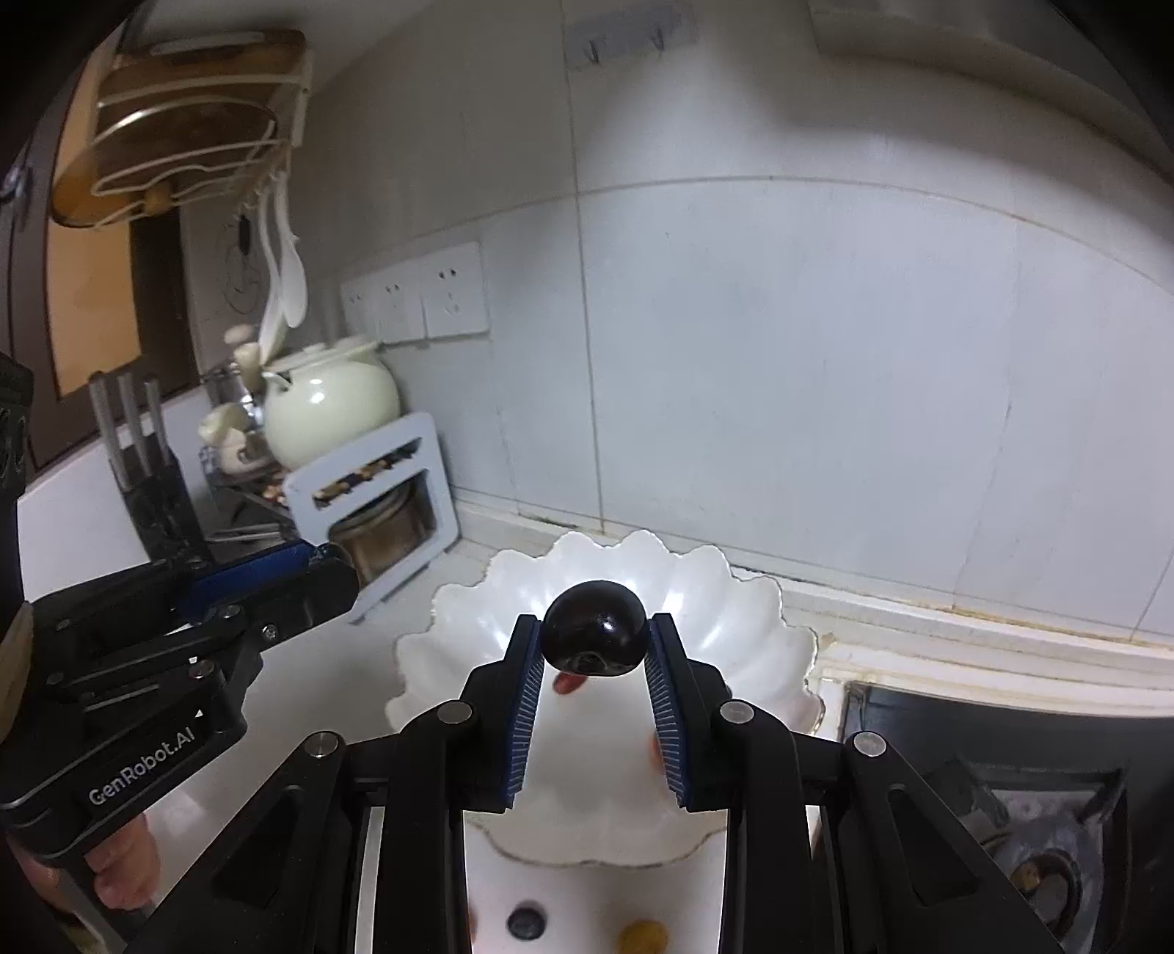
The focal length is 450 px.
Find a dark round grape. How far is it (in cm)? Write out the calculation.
Location: (593, 630)
Opposite edges: (541, 628), (647, 628)
Apparent span = 647 - 541 = 106 px
Actual span ~ 2.8 cm
Depth = focal length * actual span / apparent span = 450 * 2.8 / 106 = 11.9 cm
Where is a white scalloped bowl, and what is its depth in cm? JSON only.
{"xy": [593, 800], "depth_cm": 24.1}
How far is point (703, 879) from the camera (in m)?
0.19
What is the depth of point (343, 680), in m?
0.34
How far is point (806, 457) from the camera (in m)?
0.31
